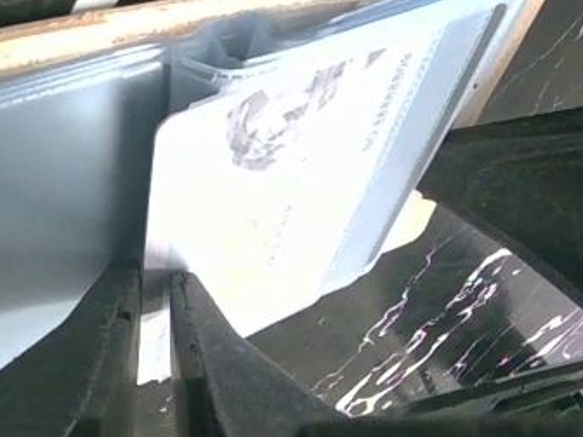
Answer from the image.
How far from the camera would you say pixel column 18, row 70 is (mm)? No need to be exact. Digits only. 102
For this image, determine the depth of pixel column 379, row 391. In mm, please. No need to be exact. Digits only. 340
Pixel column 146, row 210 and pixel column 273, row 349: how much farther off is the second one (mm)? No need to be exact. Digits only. 108
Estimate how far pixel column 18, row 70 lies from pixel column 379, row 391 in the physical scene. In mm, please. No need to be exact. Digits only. 268
